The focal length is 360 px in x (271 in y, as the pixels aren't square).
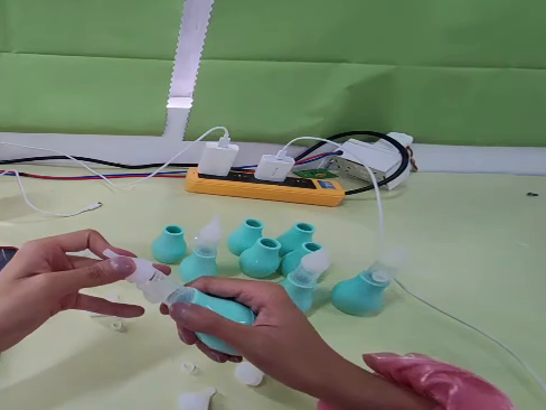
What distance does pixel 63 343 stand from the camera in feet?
0.83

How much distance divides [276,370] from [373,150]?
0.55 metres

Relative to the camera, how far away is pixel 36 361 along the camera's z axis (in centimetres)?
23.2

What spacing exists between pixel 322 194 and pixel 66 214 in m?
0.37

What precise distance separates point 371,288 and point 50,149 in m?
0.47

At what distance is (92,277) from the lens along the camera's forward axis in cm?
16.9

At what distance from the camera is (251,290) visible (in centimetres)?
22.3

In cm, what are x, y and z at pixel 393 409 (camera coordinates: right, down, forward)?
(5.4, 13.6, 22.5)

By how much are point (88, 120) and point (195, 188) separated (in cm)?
21.9

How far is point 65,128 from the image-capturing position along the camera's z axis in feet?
1.62

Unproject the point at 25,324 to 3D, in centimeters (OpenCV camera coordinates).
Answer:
(-11.2, 7.9, 14.4)

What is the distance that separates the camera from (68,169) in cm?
50.6

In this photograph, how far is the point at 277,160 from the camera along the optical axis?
22.51 inches

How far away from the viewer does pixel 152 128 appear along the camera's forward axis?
1.800 feet

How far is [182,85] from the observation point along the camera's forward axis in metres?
0.54

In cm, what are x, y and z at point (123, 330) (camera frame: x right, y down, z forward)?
(-11.8, 14.5, 28.8)

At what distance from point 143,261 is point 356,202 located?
484 millimetres
